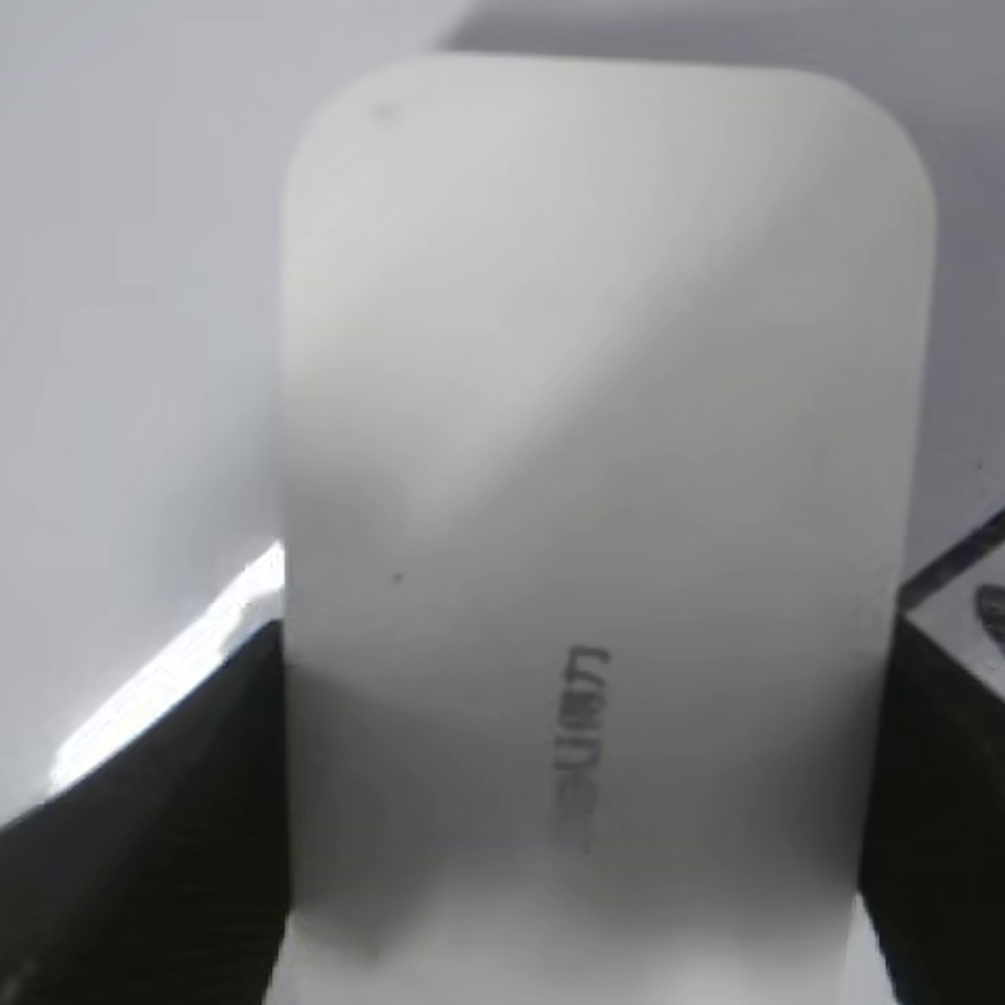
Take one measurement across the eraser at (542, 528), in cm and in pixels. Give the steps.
Real span ≈ 5.8 cm
Edges: (285, 528), (905, 528)
Span in pixels = 905 - 285 = 620 px
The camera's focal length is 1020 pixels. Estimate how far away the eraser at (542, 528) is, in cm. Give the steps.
Depth = focal length × real span / span in pixels = 1020 × 5.8 / 620 = 9.5 cm
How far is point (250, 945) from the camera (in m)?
0.094
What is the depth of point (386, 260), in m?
0.092
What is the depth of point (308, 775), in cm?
10.5
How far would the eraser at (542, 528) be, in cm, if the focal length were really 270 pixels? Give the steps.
Depth = focal length × real span / span in pixels = 270 × 5.8 / 620 = 2.5 cm
